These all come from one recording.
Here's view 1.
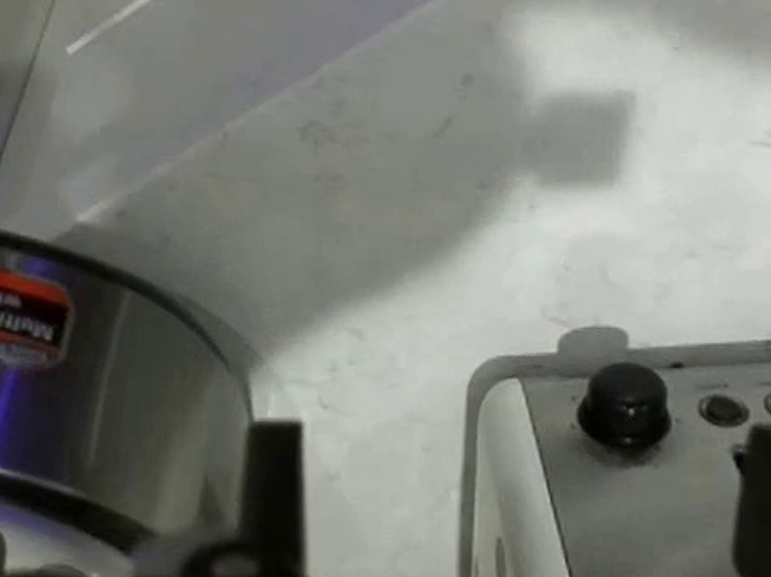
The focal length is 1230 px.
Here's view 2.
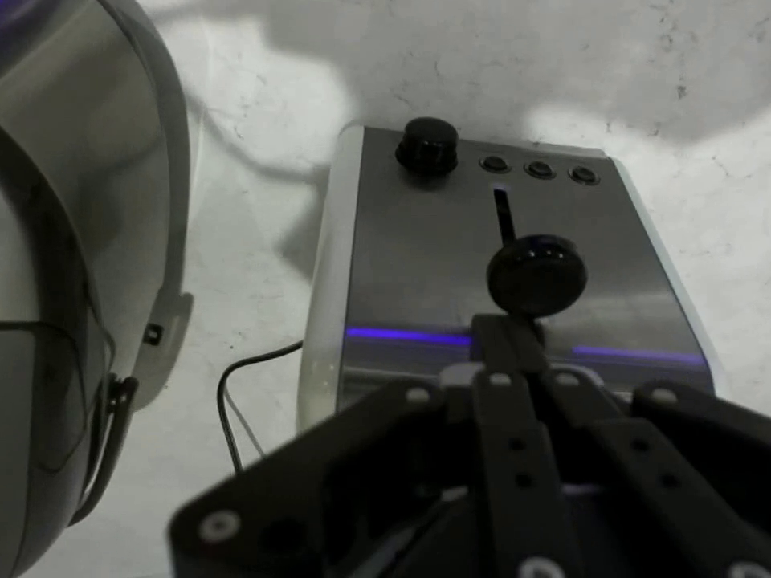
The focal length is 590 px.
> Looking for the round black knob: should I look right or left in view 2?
right
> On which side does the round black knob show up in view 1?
right
